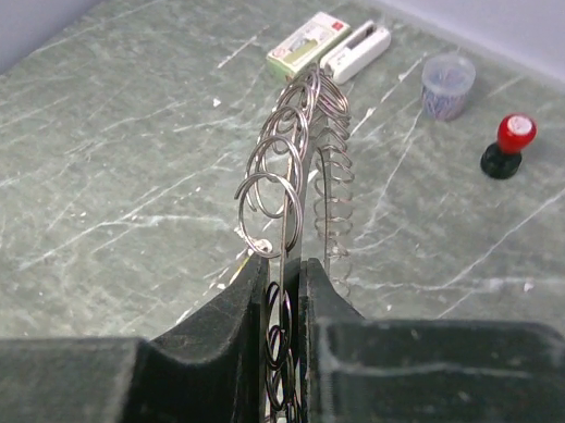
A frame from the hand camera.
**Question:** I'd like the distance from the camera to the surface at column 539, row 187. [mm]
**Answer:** That's 463 millimeters.

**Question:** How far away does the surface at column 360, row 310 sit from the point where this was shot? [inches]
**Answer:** 17.0 inches.

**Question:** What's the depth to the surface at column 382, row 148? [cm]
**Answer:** The surface at column 382, row 148 sits about 51.6 centimeters away.

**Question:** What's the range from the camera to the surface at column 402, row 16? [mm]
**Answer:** Approximately 619 millimeters.

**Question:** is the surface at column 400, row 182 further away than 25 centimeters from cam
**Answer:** Yep.

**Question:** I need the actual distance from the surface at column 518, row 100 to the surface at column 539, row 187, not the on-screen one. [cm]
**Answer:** Roughly 12.7 centimeters.

